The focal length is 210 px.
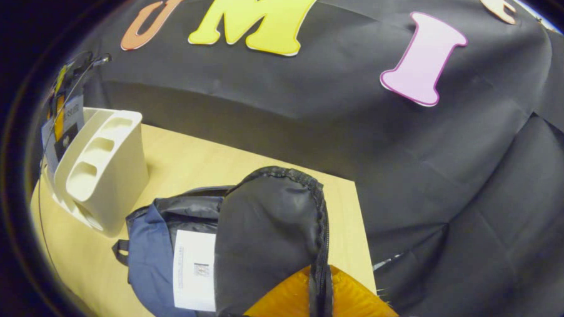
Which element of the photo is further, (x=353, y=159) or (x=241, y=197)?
(x=353, y=159)

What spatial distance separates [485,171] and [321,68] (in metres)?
0.656

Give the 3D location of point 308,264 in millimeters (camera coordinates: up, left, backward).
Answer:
(-87, -17, -131)

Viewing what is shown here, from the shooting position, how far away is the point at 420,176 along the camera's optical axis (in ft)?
1.844

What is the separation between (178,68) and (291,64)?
0.366 m

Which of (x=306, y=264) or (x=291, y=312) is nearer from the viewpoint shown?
(x=291, y=312)

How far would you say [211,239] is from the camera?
366mm

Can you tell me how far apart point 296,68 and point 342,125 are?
0.220 meters

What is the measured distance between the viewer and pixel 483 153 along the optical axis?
0.437 metres

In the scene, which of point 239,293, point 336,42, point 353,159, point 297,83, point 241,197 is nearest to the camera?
point 239,293

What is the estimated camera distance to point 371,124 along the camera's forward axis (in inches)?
20.87

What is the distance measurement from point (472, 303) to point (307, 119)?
0.905 m

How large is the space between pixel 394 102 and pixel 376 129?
0.338 ft

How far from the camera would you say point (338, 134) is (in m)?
0.577

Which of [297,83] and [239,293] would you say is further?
[297,83]

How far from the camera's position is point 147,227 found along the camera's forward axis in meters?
0.335

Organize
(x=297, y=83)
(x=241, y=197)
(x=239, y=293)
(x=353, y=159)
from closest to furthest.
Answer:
(x=239, y=293) → (x=241, y=197) → (x=297, y=83) → (x=353, y=159)

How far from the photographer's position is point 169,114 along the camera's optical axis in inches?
25.86

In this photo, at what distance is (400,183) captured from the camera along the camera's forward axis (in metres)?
0.602

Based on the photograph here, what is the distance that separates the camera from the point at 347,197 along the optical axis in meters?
0.633

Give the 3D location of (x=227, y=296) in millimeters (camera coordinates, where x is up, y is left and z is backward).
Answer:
(-120, 51, -126)

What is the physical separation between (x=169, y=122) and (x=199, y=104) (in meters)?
0.174

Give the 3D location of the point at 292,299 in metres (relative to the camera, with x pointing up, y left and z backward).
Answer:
(-0.082, -0.002, -0.084)
